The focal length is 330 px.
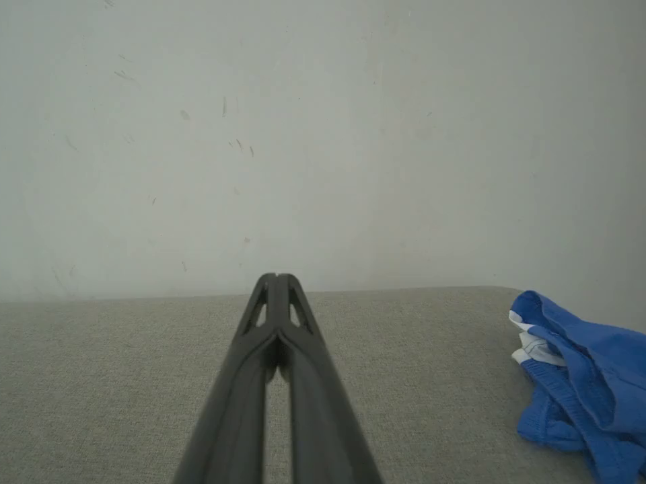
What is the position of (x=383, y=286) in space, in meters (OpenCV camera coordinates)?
(0.109, 0.083, 0.631)

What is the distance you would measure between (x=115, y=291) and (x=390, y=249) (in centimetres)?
53.5

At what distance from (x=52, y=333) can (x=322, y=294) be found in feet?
1.172

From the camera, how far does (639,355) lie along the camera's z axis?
0.291m

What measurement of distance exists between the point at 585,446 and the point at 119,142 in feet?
2.082

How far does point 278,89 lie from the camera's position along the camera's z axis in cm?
48.0

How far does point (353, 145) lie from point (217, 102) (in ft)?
0.712

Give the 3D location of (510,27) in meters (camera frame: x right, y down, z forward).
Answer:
(0.257, -0.297, 0.478)

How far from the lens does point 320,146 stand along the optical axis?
519mm

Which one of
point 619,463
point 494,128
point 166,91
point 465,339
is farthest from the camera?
point 494,128

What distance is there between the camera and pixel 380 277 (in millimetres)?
624

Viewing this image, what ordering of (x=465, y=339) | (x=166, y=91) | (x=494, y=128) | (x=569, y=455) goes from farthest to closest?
(x=494, y=128) > (x=166, y=91) > (x=465, y=339) > (x=569, y=455)

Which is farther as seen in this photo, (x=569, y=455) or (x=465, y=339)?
(x=465, y=339)

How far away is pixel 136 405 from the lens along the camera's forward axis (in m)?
0.273

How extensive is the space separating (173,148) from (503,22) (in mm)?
510

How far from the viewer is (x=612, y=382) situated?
232 millimetres

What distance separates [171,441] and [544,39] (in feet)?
2.158

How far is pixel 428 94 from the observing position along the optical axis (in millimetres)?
503

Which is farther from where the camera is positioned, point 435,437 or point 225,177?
point 225,177

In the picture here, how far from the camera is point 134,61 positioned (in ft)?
1.462

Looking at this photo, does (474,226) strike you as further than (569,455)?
Yes

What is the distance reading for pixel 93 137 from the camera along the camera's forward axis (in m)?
0.482

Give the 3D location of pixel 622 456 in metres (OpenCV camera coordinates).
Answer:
(0.186, 0.133, 0.219)
